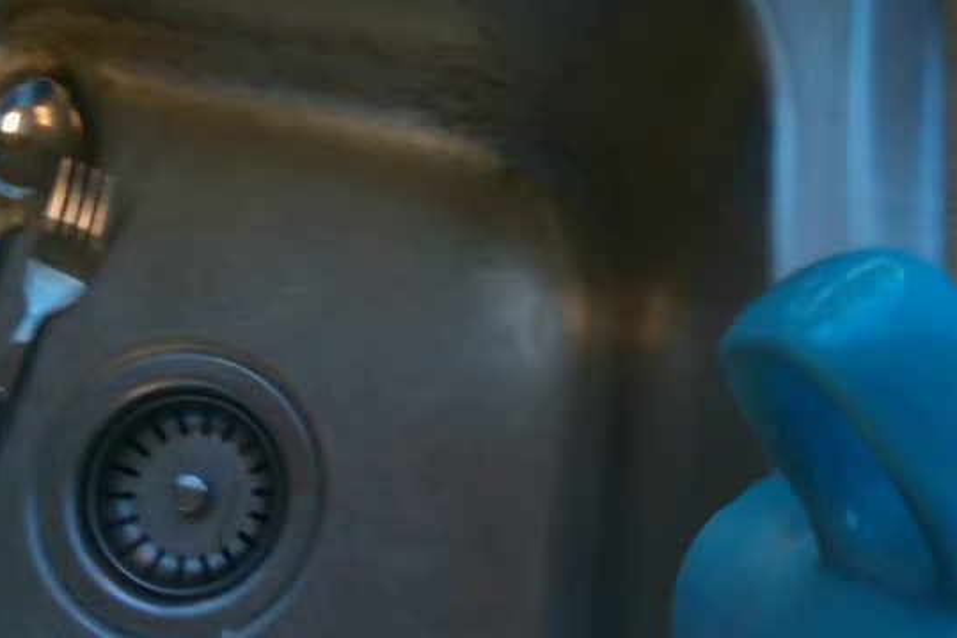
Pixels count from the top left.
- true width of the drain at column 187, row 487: 2 inches
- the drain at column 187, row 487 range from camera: 12 inches
